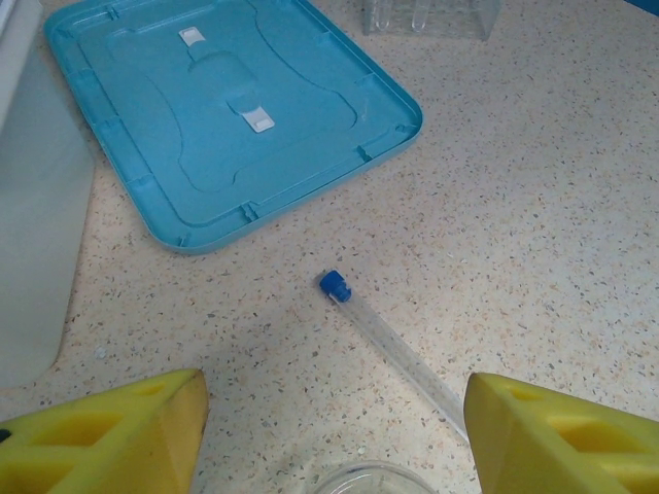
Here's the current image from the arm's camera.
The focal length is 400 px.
The spot at [485, 425] is how far from the camera? Reply in plain English. The depth is 3.2 inches.
whats closer to the camera the spot at [473, 116] or the spot at [463, 241]
Reply in plain English. The spot at [463, 241] is closest.
Work out how far the spot at [613, 396] is from the camera's viewpoint. Reply in plain English. Estimated at 9.8 inches.
Which is farther away in this picture, the spot at [623, 242] or the spot at [125, 103]? Reply in plain English. I'd go with the spot at [125, 103].
How far is the spot at [472, 206] from me, looking through this camera? Reply in plain English. Estimated at 12.5 inches.
what is distance between the spot at [485, 425] and the spot at [125, 103]
Reply in plain English. Around 15.1 inches, point to point.
Compute the norm of the vector from the spot at [473, 116] to the spot at [623, 242]. Reply in plain English. Approximately 6.3 inches.
How far apart, point to point, are the spot at [463, 241] and the spot at [472, 206]? Reply in plain English. That's roughly 1.3 inches.
